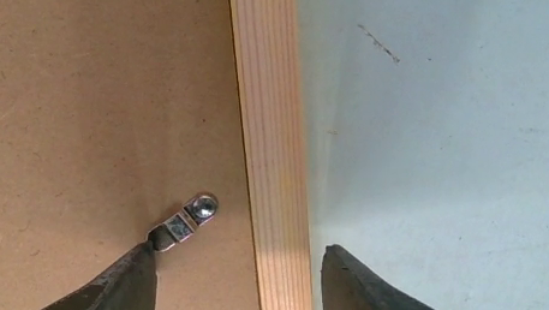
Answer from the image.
Estimate how far from the lens pixel (59,150) is. [inches]
Looks like 5.6 inches.
Guess how far pixel (514,41) is from the lens. [inches]
Maybe 5.8 inches.
Depth estimate for pixel (435,109), please. [inches]
5.9 inches.
Let me know the depth of pixel (488,73). [inches]
Maybe 5.8 inches.
Camera-to-pixel (336,203) range in inches?
Depth: 6.1 inches.
How much distance separates the camera from pixel (316,288) in inches?
6.1 inches or so.
